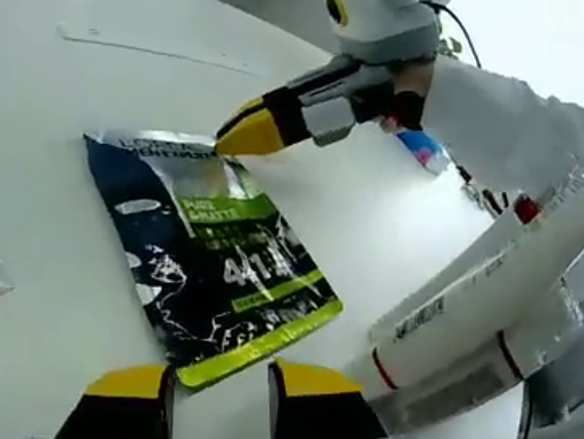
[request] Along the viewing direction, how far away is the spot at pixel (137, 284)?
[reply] Close to 13.4 centimetres.
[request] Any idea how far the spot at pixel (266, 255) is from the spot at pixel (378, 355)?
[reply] About 8.8 centimetres, straight-line.
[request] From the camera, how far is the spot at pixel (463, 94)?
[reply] Estimated at 20.8 centimetres.
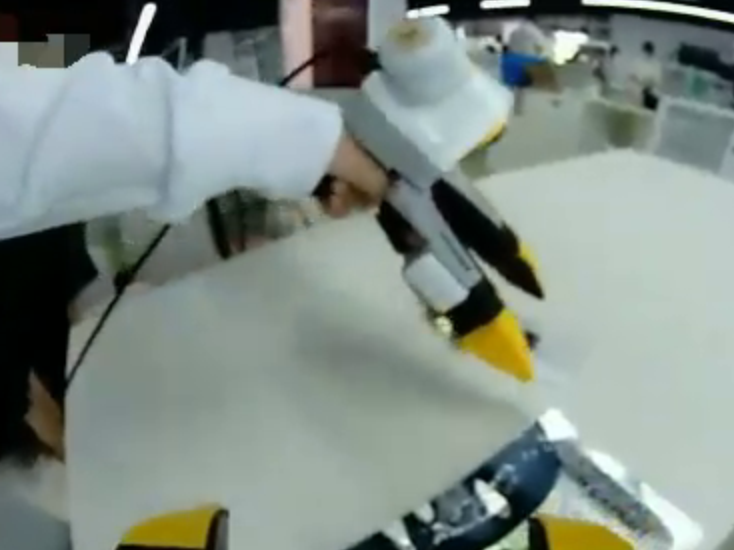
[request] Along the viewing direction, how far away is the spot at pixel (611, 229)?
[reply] Close to 45.9 centimetres.
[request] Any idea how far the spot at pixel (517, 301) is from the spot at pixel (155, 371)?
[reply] About 30.7 centimetres, straight-line.
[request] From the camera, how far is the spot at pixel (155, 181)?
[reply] Estimated at 19.1 centimetres.
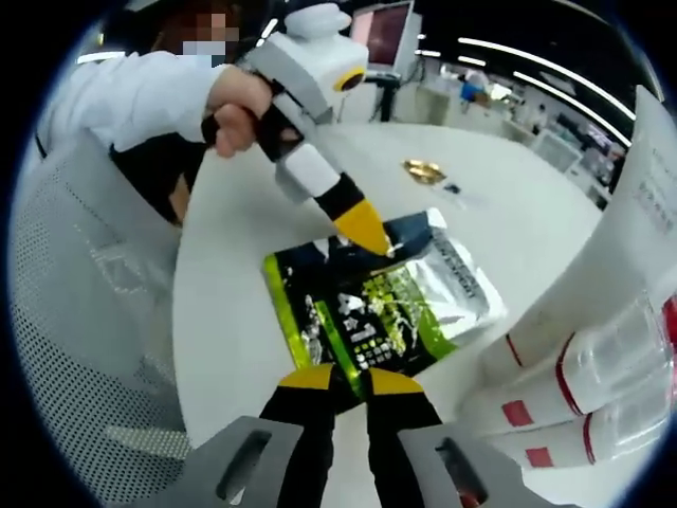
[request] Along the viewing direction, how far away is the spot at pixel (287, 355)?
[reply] Close to 12.4 centimetres.
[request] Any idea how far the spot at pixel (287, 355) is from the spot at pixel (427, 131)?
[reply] About 56.3 centimetres, straight-line.
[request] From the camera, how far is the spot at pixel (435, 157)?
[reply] Estimated at 34.5 centimetres.
